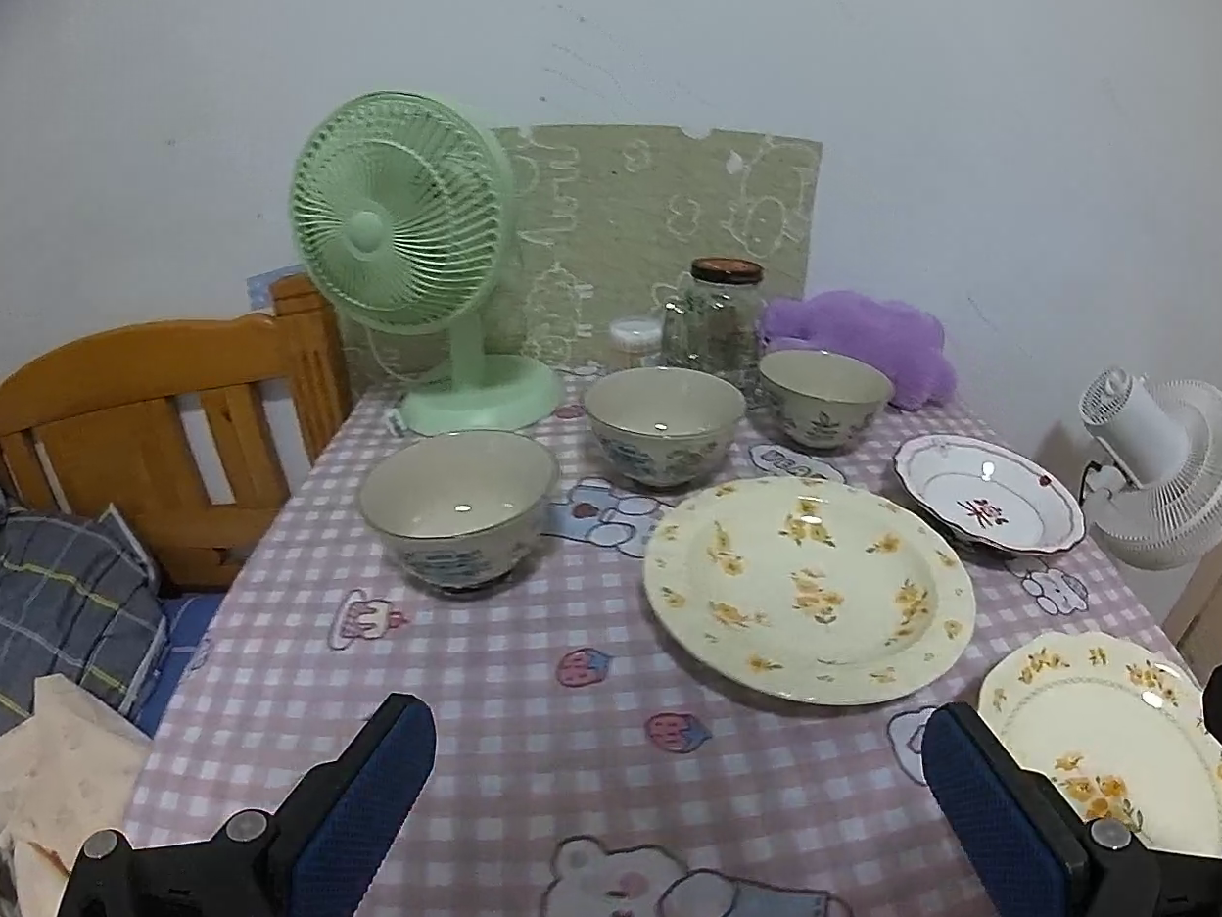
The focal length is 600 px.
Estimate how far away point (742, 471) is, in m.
0.505
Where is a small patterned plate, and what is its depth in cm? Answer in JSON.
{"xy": [809, 588], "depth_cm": 38.1}
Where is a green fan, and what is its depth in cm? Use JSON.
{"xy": [401, 190], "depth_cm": 35.4}
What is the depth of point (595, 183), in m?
0.560
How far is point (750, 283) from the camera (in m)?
0.539
